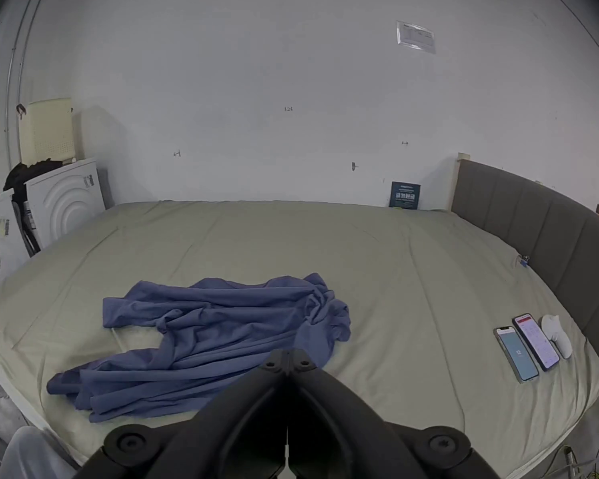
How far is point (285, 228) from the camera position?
2.560ft

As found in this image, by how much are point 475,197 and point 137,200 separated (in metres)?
1.940

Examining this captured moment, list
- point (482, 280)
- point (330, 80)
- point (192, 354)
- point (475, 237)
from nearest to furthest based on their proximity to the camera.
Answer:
point (192, 354) < point (482, 280) < point (475, 237) < point (330, 80)

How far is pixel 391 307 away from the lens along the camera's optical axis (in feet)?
1.424

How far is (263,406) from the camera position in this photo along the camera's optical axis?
0.065m

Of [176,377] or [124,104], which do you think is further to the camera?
[124,104]

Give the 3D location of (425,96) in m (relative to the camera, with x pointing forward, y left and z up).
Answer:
(0.938, -0.668, 0.768)

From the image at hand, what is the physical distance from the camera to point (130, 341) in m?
0.312

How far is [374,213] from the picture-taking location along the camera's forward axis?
951mm

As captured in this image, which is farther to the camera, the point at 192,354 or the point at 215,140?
the point at 215,140

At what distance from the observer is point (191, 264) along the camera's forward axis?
55.5 centimetres

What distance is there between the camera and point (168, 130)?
1.069 m

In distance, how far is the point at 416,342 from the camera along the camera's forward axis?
0.348 metres

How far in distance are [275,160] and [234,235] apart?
0.588 metres

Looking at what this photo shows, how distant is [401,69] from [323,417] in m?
1.364

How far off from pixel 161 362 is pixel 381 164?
1.215m

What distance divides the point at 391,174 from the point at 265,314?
1050 mm

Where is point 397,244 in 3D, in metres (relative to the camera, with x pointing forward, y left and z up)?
(0.688, -0.316, -0.011)

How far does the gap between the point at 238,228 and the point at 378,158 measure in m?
0.809

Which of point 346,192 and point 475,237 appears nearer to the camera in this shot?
point 475,237

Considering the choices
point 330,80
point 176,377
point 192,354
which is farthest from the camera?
point 330,80

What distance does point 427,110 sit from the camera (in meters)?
0.969

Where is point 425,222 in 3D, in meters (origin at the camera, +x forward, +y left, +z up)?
(0.887, -0.541, 0.082)
